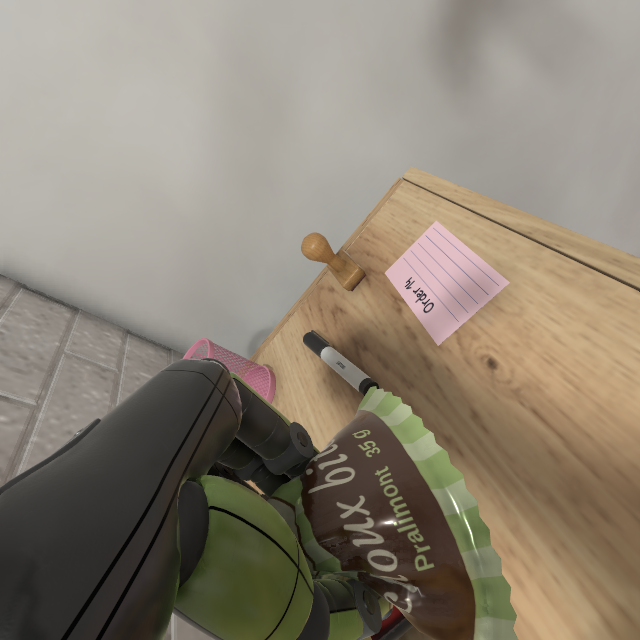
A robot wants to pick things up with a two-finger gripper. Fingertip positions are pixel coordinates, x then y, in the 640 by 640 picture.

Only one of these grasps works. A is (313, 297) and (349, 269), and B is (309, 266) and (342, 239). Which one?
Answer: B

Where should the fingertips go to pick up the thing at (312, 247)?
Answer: [[310, 271], [338, 235]]

